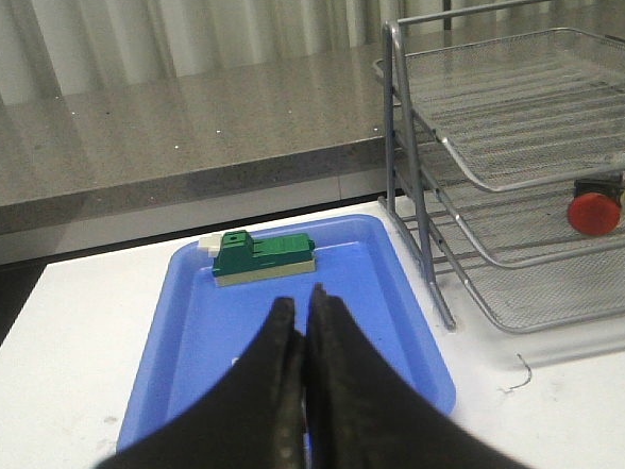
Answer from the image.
Input: Compare the depth of point 193,147 and point 166,316. Which is farther?
Output: point 193,147
Input: Compare the depth of point 41,429 and point 36,78. Which is farther?
Output: point 36,78
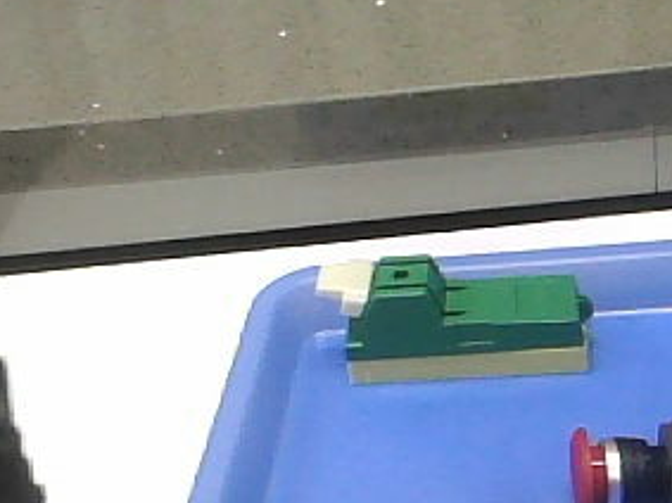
Input: Compare the depth of point 86,122 and point 373,371. Which is farther?
Output: point 86,122
